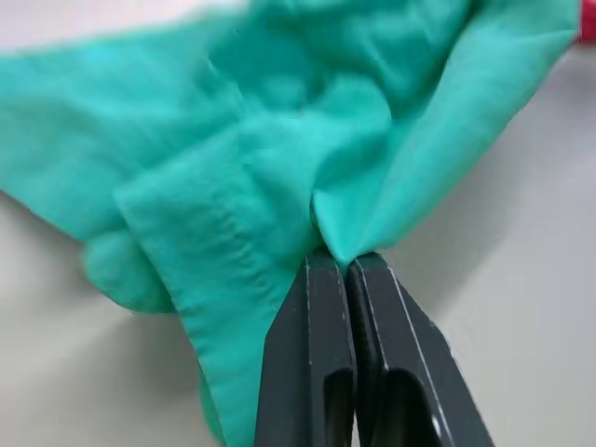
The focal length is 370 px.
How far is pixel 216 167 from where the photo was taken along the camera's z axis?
103mm

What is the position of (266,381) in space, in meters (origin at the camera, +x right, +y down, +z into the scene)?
(-0.004, 0.025, 0.057)

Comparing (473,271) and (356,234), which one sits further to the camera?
(473,271)

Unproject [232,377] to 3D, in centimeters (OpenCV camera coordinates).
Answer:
(-1.6, 3.9, 9.1)

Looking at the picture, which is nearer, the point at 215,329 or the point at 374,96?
the point at 215,329

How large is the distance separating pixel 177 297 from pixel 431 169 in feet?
0.25

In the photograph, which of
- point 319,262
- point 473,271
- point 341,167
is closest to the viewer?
point 319,262

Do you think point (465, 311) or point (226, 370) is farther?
point (465, 311)

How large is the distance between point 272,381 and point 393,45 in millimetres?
136

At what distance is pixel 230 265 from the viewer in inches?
3.85

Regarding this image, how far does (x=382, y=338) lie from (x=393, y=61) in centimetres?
12.0

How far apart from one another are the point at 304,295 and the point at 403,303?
0.061 feet

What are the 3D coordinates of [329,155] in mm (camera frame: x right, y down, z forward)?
(10, -19, 109)

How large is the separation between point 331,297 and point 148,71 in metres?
0.15

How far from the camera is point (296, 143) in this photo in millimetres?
109

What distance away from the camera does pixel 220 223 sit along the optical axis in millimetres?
96

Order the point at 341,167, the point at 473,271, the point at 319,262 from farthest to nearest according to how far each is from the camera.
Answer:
the point at 473,271, the point at 341,167, the point at 319,262

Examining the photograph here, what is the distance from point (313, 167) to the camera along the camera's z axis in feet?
0.34

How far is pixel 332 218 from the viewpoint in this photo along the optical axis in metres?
0.09

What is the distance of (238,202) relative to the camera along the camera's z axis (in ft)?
0.32

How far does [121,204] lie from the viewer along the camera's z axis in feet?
0.31

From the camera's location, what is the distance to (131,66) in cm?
16.9
